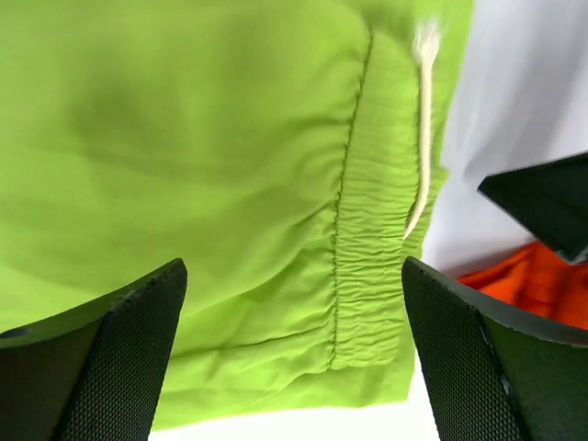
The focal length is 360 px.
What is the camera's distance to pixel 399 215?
216 millimetres

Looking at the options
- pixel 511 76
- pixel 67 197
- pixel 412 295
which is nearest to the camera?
pixel 412 295

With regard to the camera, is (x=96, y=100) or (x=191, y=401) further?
(x=191, y=401)

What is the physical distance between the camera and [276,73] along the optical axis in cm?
17.8

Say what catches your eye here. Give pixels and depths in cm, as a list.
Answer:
- waistband (372, 239): 21.6 cm

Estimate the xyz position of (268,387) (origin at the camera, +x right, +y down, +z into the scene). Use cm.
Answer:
(-1.8, 10.4, 22.7)

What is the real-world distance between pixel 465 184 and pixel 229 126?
0.185m

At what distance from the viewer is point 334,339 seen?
235mm

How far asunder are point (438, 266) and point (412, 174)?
4.39 inches

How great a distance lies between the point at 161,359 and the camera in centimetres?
12.3

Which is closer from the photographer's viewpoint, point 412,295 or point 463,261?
point 412,295

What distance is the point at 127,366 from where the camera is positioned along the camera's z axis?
0.322ft

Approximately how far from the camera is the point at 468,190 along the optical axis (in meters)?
0.272

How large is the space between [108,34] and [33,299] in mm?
136

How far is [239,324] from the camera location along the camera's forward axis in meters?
0.212

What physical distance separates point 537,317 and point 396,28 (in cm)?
16.1

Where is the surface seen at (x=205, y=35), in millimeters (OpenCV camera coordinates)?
(-43, -87, 165)

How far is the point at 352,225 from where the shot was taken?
211 millimetres
